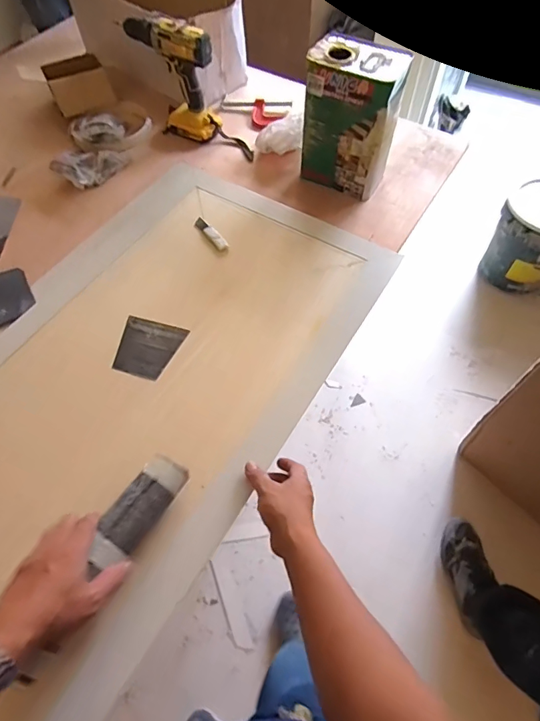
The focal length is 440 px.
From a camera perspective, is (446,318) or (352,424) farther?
(446,318)

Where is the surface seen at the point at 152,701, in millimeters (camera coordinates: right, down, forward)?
(-295, 852, 1092)

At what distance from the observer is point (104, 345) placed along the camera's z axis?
81.6 centimetres

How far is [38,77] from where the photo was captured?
97.3cm

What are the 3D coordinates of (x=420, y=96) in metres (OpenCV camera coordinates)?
(0.663, -1.161, 1.921)

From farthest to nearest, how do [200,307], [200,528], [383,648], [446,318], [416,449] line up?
[446,318], [416,449], [200,307], [200,528], [383,648]

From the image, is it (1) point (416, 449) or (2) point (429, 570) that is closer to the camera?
(2) point (429, 570)

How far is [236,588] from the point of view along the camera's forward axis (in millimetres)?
1215

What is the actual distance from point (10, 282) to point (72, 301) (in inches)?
5.10

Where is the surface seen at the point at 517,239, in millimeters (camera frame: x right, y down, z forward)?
(869, -424, 1532)

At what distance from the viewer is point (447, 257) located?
1.916 m

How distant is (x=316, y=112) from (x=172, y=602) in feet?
2.638

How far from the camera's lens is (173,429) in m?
0.609

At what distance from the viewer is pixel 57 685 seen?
0.464m

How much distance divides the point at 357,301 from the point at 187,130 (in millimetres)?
581

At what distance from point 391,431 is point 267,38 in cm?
206.5

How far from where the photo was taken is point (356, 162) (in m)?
0.820

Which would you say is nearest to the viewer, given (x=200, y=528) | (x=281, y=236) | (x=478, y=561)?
(x=200, y=528)

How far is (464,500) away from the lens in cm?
131.4

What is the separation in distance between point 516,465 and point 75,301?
113.6 cm

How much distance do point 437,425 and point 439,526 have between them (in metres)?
0.323

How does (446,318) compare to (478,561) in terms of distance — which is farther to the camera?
(446,318)

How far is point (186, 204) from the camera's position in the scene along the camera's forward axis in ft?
2.771
